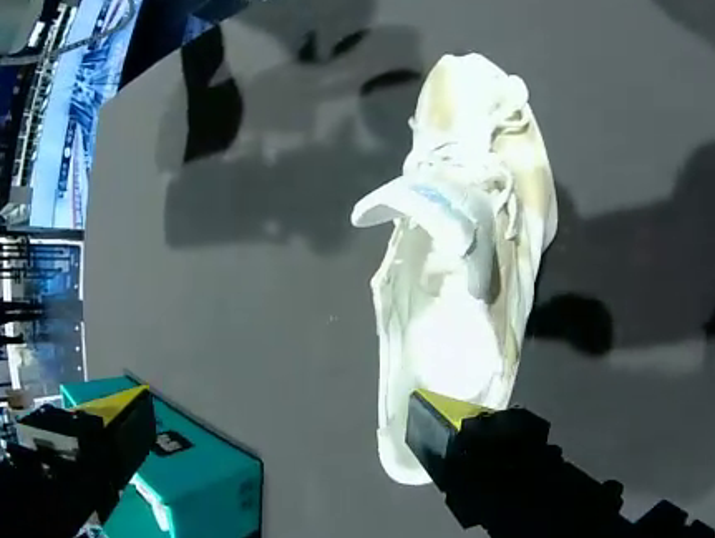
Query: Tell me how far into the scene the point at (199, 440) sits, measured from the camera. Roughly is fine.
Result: 391 millimetres.
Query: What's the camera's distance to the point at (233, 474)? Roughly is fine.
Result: 337 millimetres.
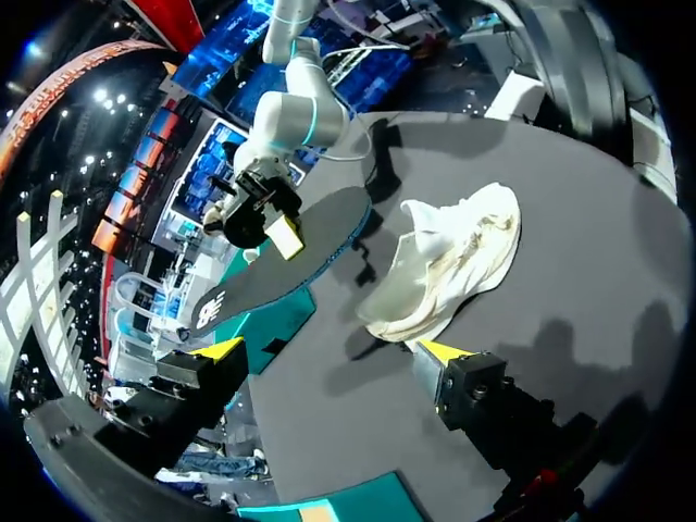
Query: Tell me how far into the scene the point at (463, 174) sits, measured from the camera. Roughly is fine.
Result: 381 millimetres.
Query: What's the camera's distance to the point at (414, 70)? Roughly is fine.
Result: 2139 millimetres.
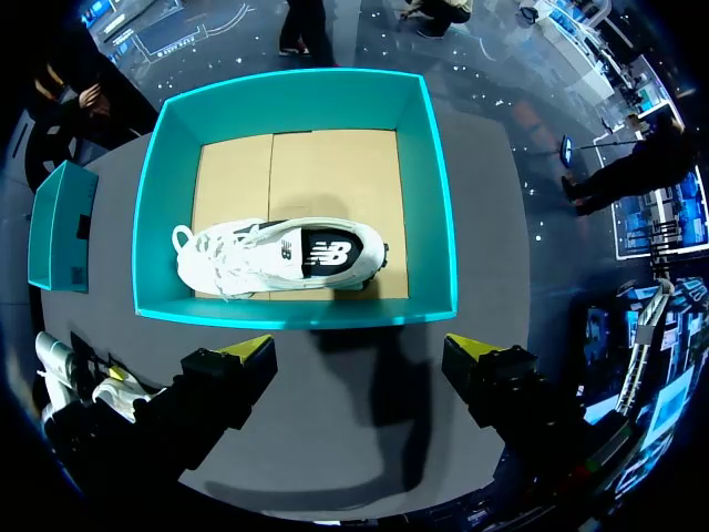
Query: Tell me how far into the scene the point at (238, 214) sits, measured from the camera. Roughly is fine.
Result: 332 millimetres.
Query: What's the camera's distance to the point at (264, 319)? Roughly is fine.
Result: 203 millimetres.
